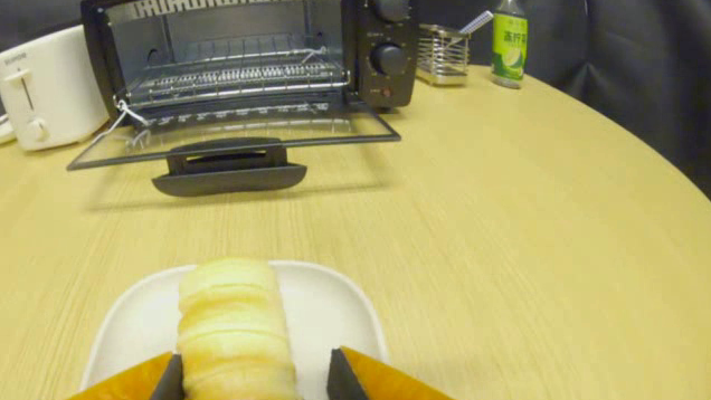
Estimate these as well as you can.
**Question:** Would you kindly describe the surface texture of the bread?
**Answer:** The bread has a ridged surface, with rounded segments along its length.

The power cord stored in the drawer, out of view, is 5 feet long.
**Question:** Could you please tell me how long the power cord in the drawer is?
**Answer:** The power cord in the drawer is 5 feet long.

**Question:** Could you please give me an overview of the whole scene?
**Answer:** A light wooden table holds a bread roll on a white plate, with the gripper's jaws close to the bread. Behind it are a black toaster oven, a white appliance, a metal wire holder and a bottle with a green label.

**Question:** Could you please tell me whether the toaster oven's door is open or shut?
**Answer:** The toaster oven's door is open.

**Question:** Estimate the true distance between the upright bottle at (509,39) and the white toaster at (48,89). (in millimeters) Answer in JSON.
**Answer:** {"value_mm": 681}

